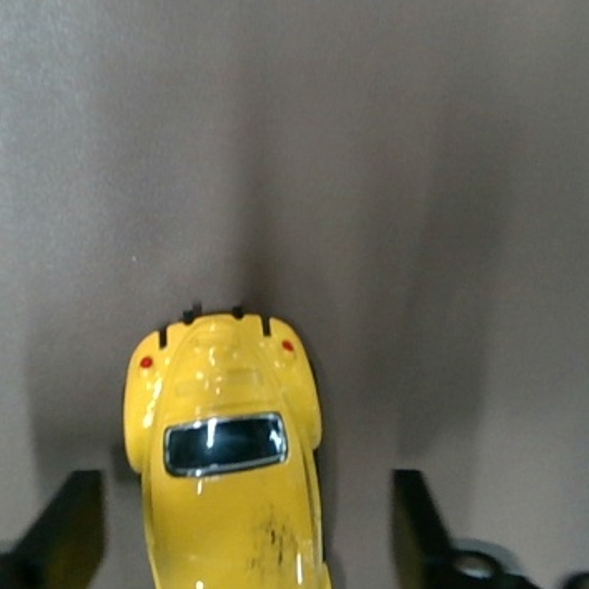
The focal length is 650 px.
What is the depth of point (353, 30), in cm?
14.7
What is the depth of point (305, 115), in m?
0.15
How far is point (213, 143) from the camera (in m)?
0.15
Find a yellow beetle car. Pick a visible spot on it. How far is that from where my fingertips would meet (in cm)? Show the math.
Where the fingertips would meet: at (247, 495), depth ≈ 16.4 cm
Yellow beetle car: at (222, 403), depth ≈ 13.9 cm
Ahead = object depth − fingertip depth = 13.9 − 16.4 = -2.5 cm
Right of the fingertips ≈ -0.4 cm
Down from the fingertips ≈ -3.0 cm
Straight-line distance = √(ahead² + right² + down²) = √((-2.5)² + (-0.4)² + (-3.0)²) = 3.9 cm
